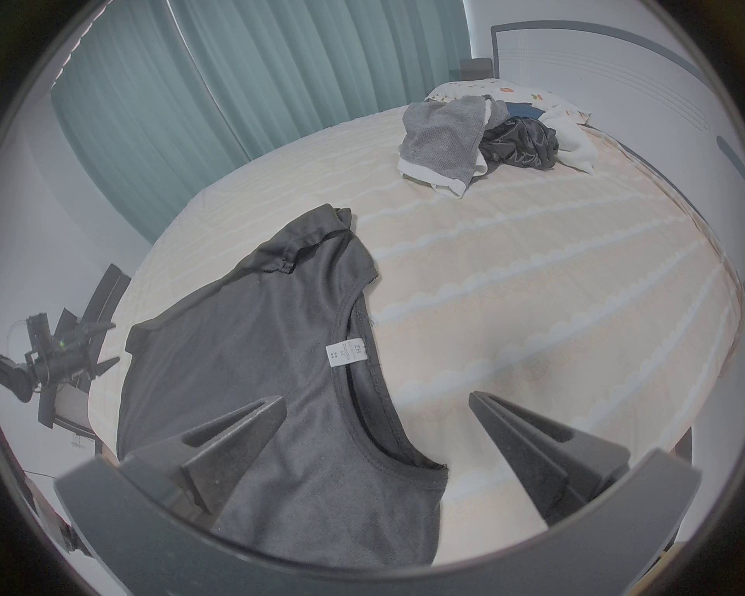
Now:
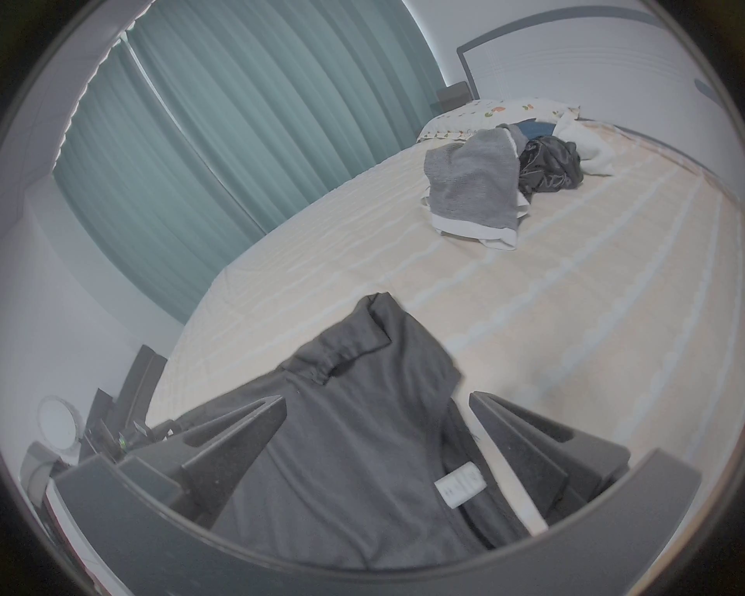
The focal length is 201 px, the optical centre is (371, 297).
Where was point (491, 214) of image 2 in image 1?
[447, 165]
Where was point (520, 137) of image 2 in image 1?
[502, 111]
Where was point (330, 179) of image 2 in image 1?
[328, 117]
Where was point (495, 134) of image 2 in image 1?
[475, 100]
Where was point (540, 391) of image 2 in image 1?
[437, 299]
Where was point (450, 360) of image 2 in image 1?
[372, 262]
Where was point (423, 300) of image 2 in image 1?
[366, 221]
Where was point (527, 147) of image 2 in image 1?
[507, 122]
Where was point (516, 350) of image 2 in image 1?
[427, 266]
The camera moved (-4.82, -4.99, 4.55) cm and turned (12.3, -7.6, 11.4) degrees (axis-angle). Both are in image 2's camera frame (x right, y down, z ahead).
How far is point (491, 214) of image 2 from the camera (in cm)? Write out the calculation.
In image 1: (447, 165)
Lens distortion: too large to triangulate
Estimated depth ≈ 23.8 cm
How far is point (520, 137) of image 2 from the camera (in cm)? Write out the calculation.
In image 1: (502, 111)
Lens distortion: too large to triangulate
Estimated depth ≈ 23.1 cm
